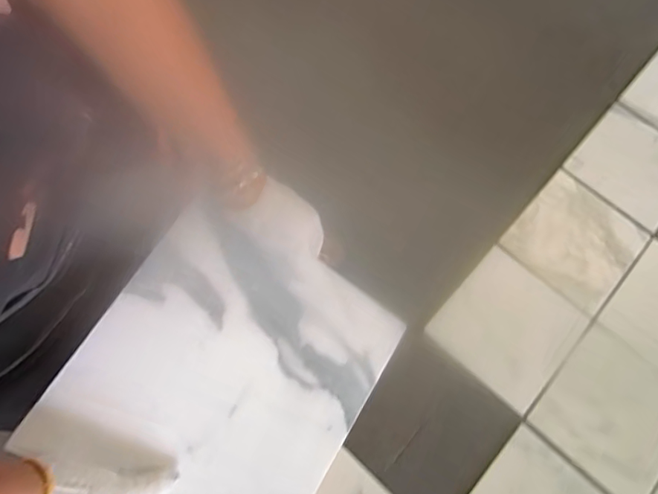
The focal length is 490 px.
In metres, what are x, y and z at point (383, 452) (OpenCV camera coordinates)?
(0.133, 0.499, 1.185)

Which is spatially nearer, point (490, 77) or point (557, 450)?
point (557, 450)

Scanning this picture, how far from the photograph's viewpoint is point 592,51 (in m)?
1.681

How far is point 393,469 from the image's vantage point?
45.80 inches

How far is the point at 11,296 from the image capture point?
411 millimetres

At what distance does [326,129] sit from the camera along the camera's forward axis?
2210mm

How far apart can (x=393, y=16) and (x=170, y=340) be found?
1912mm

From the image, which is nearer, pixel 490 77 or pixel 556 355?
pixel 556 355

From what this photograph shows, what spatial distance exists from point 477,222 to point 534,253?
2.055 feet

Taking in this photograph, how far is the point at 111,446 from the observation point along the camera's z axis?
500 millimetres

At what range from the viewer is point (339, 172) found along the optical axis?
211.1 cm

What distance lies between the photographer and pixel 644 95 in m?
1.463

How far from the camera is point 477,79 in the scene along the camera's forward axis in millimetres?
1967

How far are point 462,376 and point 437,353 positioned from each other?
84 mm

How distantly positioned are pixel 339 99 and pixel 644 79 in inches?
47.51

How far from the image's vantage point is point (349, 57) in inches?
85.45

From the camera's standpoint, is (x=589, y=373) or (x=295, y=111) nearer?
(x=589, y=373)

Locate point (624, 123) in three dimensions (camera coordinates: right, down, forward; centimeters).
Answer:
(91.3, -38.4, 144.6)

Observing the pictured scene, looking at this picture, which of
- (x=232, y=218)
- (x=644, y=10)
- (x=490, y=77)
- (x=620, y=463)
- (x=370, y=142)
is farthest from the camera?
(x=370, y=142)

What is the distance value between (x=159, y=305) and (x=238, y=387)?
0.127 m

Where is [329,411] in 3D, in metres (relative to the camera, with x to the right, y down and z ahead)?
(0.002, 0.201, 0.606)

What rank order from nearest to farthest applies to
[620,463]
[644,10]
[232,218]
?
1. [232,218]
2. [620,463]
3. [644,10]

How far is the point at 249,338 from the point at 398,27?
1.857 metres
